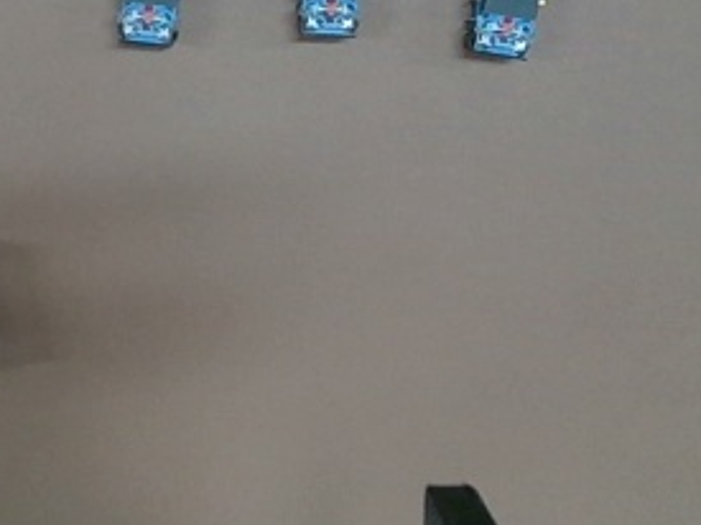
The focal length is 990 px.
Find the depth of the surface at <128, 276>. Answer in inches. I'd estimate 25.4in.
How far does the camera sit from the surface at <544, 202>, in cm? Around 66.3cm.
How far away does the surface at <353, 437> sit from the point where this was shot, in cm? It's about 69.5cm away.
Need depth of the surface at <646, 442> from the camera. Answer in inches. About 28.4in from the camera.
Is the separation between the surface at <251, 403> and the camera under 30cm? no
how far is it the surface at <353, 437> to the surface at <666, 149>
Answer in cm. It comes to 27.9cm.
